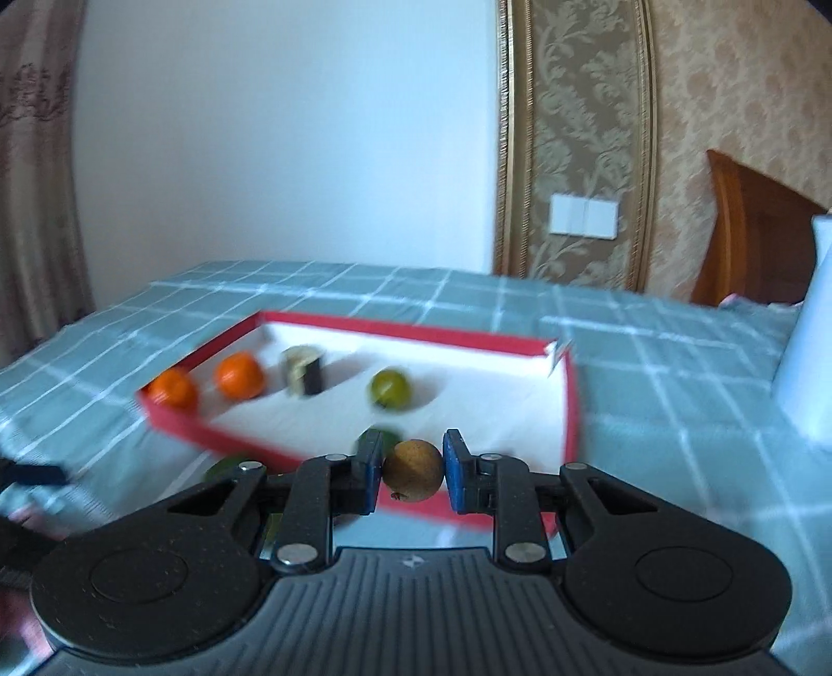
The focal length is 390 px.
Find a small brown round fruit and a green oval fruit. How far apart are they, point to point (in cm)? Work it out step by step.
Small brown round fruit: pixel (414, 468), depth ≈ 12.6 cm
Green oval fruit: pixel (388, 386), depth ≈ 28.3 cm
Gap in the image plane ≈ 2.2 cm
Depth gap = 28.3 − 12.6 = 15.7 cm
Total distance = √(gap in the image plane² + depth gap²) = √(2.2² + 15.7²) = 15.9 cm
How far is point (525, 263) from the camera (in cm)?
83.7
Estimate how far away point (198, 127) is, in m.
0.766
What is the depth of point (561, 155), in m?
0.732
